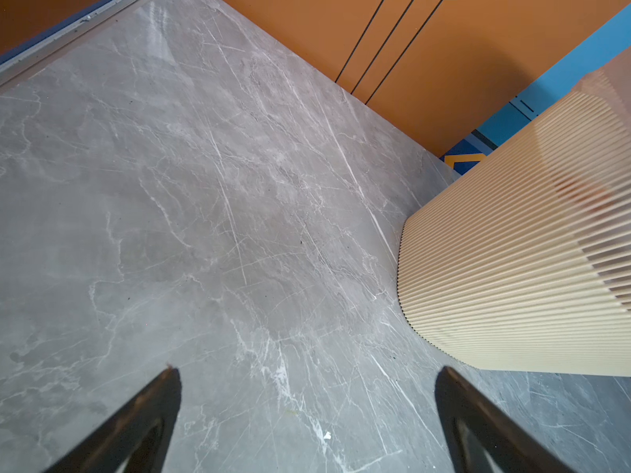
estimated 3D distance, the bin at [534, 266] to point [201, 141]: 14.0 inches.
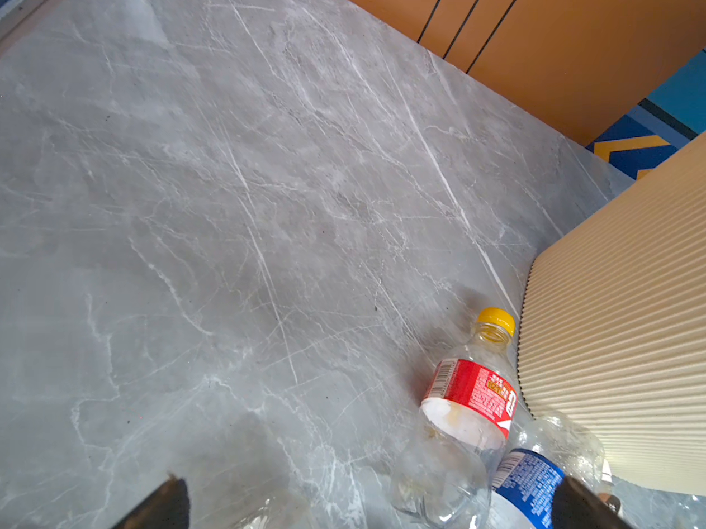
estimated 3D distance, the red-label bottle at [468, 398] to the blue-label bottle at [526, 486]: 2.7 inches.
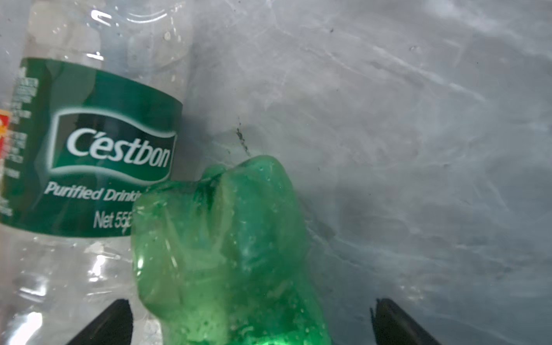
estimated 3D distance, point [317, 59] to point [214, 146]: 2.7 inches.
